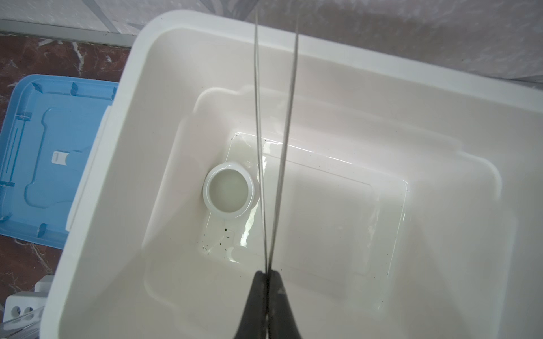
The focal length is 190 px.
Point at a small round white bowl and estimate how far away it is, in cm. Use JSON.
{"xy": [229, 165], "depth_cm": 25.2}
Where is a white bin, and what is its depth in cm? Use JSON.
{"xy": [410, 252], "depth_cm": 24.9}
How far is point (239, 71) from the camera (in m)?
0.157
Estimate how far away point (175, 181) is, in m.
0.189
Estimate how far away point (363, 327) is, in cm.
23.7
